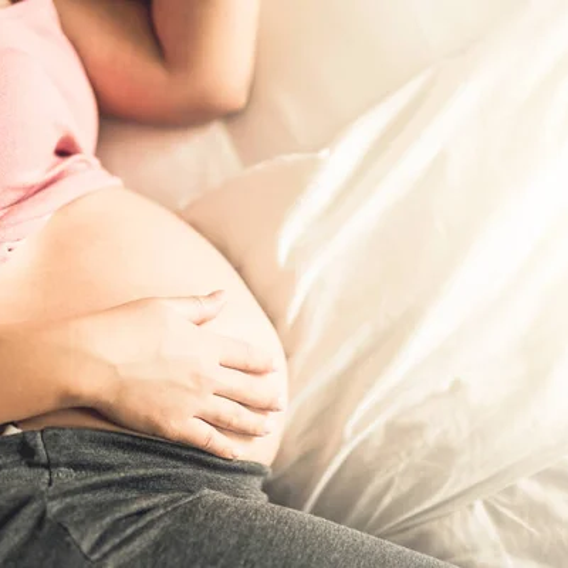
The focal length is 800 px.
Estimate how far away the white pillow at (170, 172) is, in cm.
90.9
